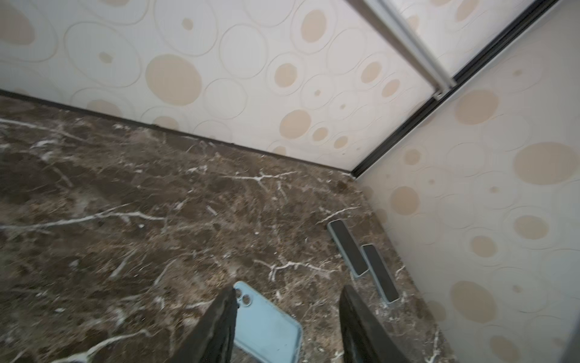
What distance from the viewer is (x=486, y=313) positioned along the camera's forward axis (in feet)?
1.902

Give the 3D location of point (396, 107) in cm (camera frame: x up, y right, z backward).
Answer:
(23.8, 38.1, -70.8)

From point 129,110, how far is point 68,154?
15.2cm

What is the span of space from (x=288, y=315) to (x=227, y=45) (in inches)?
19.82

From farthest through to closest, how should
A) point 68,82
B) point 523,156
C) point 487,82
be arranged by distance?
point 487,82 → point 523,156 → point 68,82

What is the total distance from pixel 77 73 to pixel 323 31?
0.483 metres

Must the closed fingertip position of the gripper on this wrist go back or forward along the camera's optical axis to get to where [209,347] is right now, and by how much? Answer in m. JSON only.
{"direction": "back", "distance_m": 0.031}

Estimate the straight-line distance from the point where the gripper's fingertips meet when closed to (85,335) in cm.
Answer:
29.3

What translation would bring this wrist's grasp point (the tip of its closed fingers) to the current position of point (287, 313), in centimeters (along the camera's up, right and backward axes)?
(-17.7, 0.1, -28.0)

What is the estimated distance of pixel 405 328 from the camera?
51.9 centimetres

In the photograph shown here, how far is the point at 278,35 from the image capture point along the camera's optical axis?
16.79 inches

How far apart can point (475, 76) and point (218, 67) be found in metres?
0.783

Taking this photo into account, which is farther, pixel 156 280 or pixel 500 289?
pixel 500 289

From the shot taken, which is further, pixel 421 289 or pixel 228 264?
pixel 421 289

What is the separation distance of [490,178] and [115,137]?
3.135 feet

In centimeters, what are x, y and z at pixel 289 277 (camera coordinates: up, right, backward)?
(-18.7, 0.4, -42.2)

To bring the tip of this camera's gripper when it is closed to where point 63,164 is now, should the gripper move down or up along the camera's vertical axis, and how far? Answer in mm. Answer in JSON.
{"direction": "up", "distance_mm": 76}

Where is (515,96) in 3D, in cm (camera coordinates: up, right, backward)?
(22.5, 64.6, -57.5)

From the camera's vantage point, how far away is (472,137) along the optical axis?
25.18 inches

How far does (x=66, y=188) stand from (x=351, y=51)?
611 mm

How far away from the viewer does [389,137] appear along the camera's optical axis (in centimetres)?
82.9

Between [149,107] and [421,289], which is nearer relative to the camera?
[149,107]

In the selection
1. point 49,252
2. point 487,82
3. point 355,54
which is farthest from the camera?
point 487,82

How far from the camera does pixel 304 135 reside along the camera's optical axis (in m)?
0.678

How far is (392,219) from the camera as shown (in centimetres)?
80.5

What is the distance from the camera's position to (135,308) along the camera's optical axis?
0.269 metres

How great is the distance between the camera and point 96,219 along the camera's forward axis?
300mm
